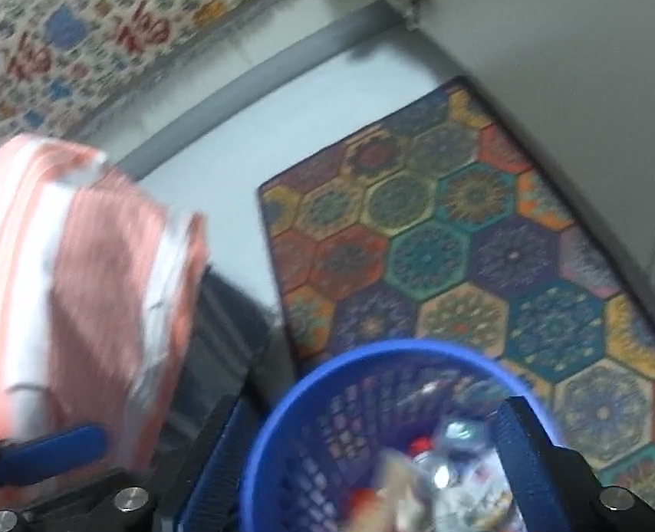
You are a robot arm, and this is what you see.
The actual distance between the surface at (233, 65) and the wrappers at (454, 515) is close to 1028 mm.
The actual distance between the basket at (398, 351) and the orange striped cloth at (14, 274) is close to 296 mm.
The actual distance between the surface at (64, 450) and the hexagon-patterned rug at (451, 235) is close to 625 mm.
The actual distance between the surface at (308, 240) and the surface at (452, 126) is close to 334 mm.
